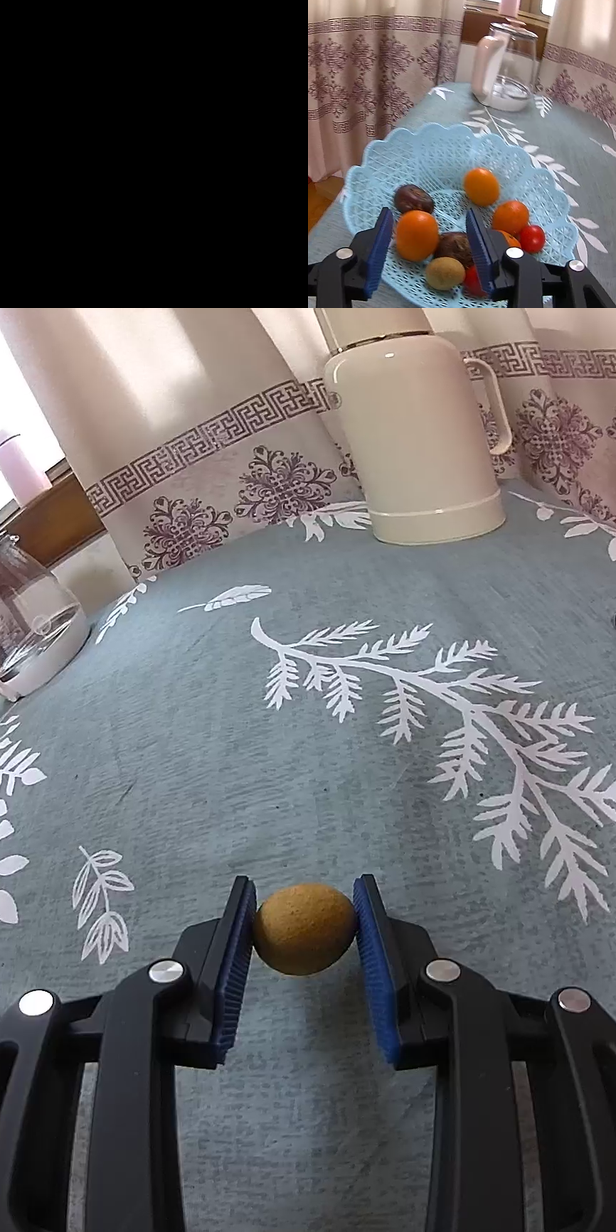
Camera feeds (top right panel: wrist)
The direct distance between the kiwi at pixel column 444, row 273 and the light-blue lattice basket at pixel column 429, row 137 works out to 0.157 m.
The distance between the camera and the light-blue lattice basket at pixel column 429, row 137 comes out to 0.249 m.
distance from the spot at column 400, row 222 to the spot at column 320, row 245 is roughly 0.090 m
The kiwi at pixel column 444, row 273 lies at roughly 0.133 m from the camera.
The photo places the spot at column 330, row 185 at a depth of 0.996 m.
